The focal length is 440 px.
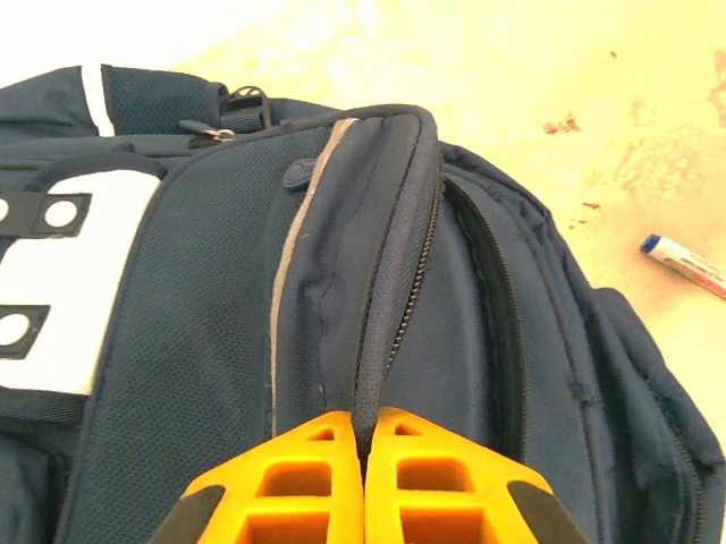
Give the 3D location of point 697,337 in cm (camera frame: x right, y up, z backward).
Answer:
(20.7, -4.2, -26.7)

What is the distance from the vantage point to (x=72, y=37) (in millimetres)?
379

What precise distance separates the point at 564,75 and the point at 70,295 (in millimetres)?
385

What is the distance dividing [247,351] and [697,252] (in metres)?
0.299

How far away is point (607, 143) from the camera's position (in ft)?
1.092

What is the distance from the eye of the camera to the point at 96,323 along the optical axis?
0.179 meters

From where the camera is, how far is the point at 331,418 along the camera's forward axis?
85mm

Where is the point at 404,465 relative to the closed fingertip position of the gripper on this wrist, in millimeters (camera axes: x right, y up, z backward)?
(7, 3, 23)

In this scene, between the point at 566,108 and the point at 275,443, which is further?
the point at 566,108

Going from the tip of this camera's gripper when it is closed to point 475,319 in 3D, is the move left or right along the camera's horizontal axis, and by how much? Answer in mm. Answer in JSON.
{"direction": "right", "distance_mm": 47}

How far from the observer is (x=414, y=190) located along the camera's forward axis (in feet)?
0.344

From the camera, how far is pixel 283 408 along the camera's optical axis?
138 millimetres

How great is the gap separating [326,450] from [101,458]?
114mm

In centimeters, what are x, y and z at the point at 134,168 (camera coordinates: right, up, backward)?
(-11.7, 5.3, -23.0)

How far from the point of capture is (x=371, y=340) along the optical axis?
0.291 feet

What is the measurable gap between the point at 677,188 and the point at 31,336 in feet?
1.303

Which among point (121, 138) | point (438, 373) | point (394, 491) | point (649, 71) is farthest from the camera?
point (649, 71)

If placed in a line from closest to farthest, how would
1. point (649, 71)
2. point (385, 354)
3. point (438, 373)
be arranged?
point (385, 354) → point (438, 373) → point (649, 71)

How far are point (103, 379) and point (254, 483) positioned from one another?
121mm

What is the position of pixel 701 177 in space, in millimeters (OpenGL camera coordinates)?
(250, 67, -318)

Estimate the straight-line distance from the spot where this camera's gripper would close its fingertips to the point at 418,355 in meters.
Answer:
0.082

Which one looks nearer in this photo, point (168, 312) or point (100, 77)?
point (168, 312)

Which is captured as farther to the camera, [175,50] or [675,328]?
[175,50]

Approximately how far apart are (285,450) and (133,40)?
1.505 feet

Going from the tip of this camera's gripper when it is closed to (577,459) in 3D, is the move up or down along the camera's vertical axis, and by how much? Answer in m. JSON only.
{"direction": "down", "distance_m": 0.036}

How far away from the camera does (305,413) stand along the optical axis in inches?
5.35

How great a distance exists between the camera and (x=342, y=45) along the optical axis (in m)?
0.386
